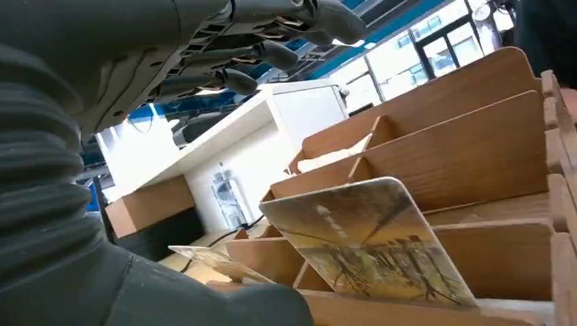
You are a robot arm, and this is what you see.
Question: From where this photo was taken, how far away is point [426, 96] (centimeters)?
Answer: 21.3 cm.

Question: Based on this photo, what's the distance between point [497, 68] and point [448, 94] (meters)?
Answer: 0.031 m.

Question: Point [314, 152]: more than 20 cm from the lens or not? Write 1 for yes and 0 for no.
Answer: 1

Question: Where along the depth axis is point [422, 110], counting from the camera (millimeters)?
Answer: 219 mm.

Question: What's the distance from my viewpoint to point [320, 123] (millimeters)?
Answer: 540 mm.

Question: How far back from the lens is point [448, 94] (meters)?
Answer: 0.204 m.

